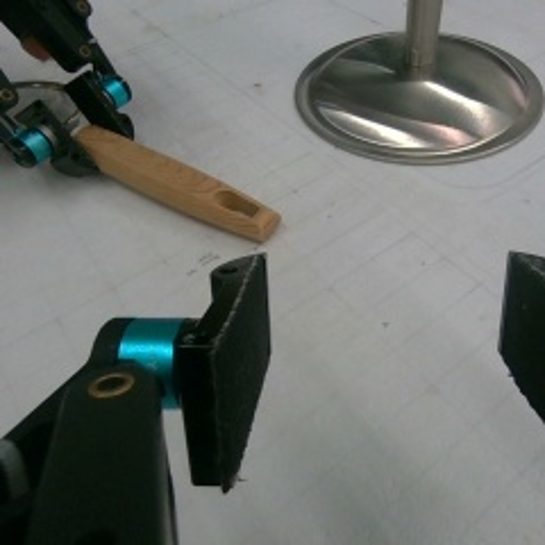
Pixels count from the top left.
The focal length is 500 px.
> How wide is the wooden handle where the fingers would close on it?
0.021 m wide.
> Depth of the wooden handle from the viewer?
Maybe 0.232 m.
